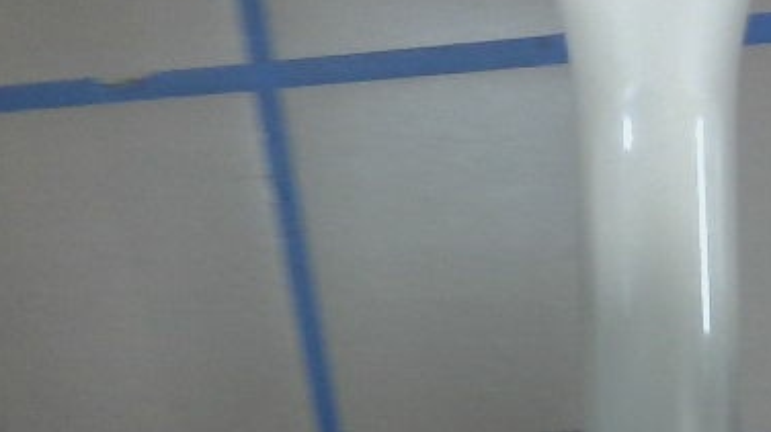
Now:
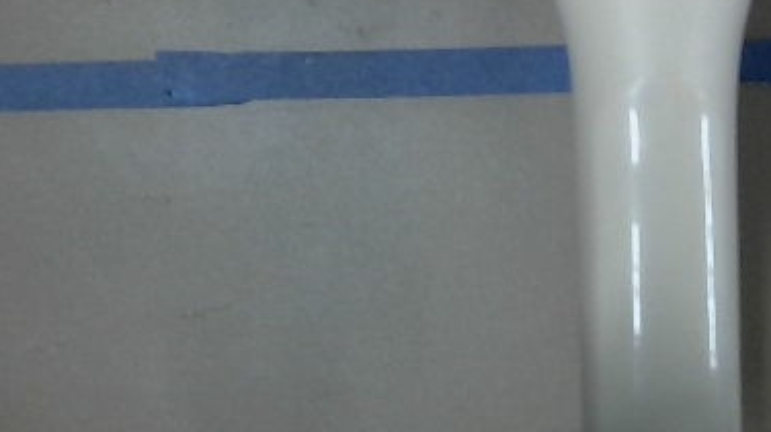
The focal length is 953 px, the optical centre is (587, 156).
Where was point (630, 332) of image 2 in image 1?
moved
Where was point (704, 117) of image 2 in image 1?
moved
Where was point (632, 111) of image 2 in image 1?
moved
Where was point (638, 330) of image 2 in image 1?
moved
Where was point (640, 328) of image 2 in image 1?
moved
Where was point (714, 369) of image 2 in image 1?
moved
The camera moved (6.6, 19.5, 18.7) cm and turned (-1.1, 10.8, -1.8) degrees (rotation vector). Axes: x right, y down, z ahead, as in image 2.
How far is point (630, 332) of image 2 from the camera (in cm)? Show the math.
Same point in image 1: it moved, so can't triangulate
Depth ≈ 13.2 cm
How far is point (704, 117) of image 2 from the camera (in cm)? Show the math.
Same point in image 1: it moved, so can't triangulate
Depth ≈ 13.3 cm
